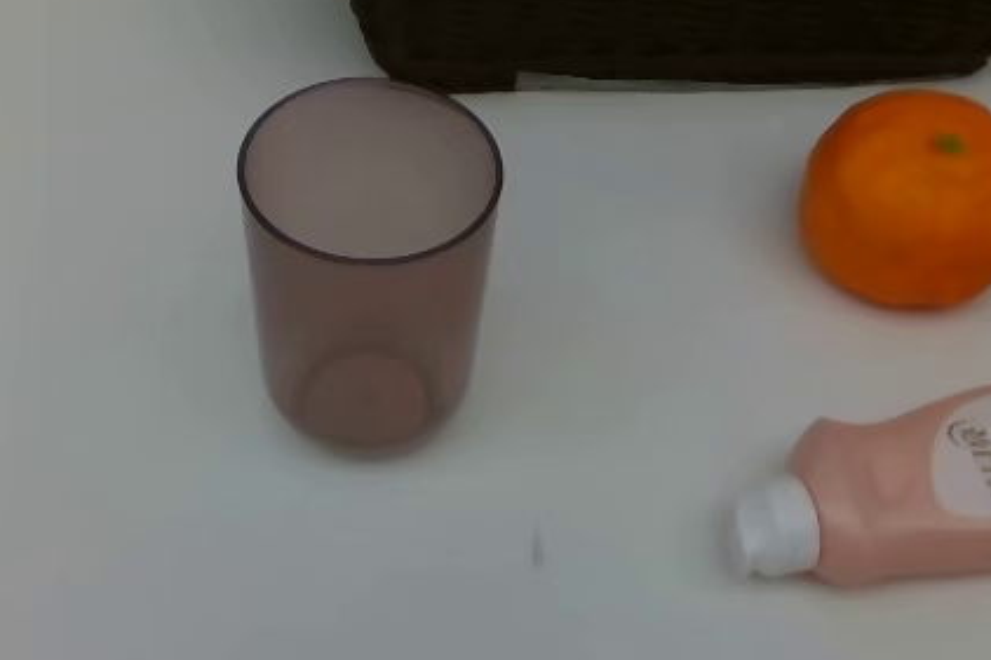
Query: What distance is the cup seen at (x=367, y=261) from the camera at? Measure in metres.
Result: Looks like 0.357m.
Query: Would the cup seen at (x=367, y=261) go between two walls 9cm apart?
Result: yep
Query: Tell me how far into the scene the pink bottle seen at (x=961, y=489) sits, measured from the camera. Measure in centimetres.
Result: I'd estimate 40.3cm.
